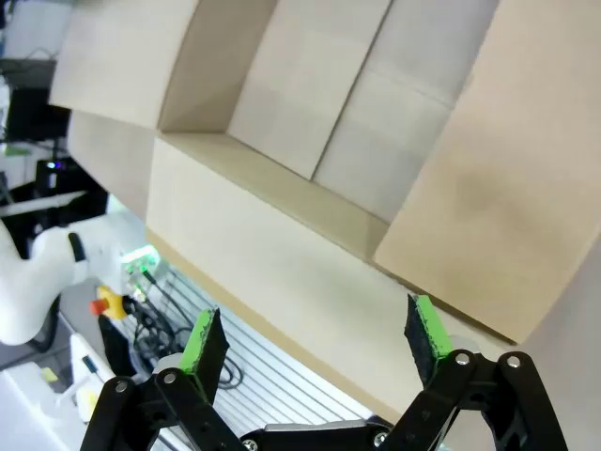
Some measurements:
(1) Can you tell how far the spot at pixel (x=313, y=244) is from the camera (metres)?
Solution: It's roughly 0.237 metres from the lens.
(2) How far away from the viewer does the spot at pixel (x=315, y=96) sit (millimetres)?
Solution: Its depth is about 321 millimetres.
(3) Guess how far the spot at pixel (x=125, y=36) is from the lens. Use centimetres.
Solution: It's 24.3 centimetres away.
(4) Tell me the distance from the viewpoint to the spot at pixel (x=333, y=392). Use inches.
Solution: The depth is 22.2 inches.
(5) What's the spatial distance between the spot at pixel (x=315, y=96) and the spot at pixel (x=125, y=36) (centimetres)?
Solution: My estimate is 19.2 centimetres.
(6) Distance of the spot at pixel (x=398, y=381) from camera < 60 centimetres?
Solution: yes
